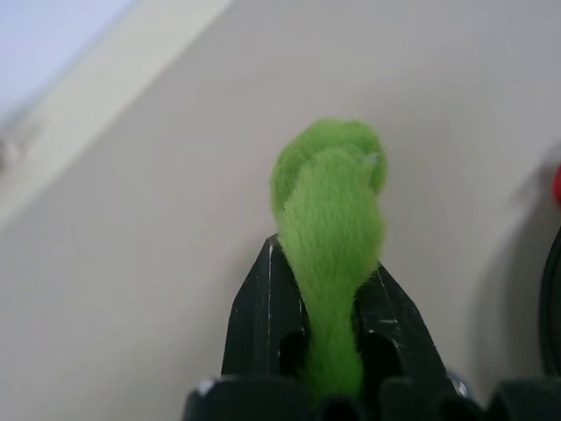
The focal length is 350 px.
**Question:** Which one is farther, camera-wise: the surface at x=526, y=184 or the surface at x=226, y=360?
**Answer:** the surface at x=526, y=184

**Question:** Which one is farther, camera-wise: the surface at x=472, y=310 or the surface at x=368, y=246?
**Answer:** the surface at x=472, y=310

**Question:** Which one is farther, camera-wise: the fuzzy green tag at x=330, y=220 or the surface at x=461, y=300?
**Answer:** the surface at x=461, y=300

